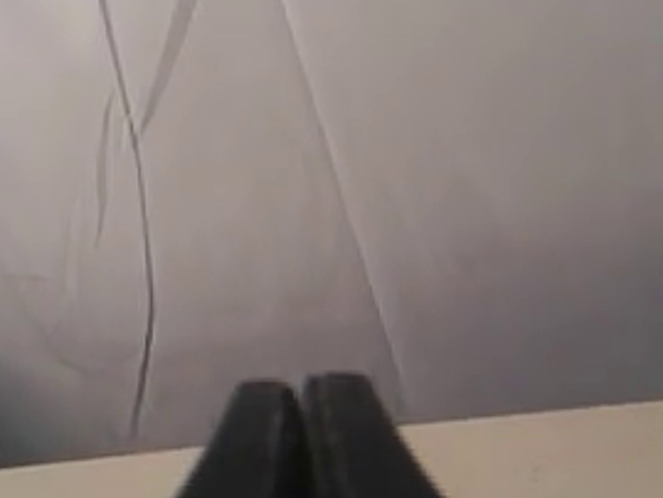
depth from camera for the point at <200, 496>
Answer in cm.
about 9.4 centimetres
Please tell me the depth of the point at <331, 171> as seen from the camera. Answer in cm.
about 84.5 centimetres
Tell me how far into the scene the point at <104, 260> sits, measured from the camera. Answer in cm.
about 94.3 centimetres
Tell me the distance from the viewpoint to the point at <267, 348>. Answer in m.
about 0.930 metres
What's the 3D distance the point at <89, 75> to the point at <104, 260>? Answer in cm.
about 15.3 centimetres
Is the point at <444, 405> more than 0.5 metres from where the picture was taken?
yes
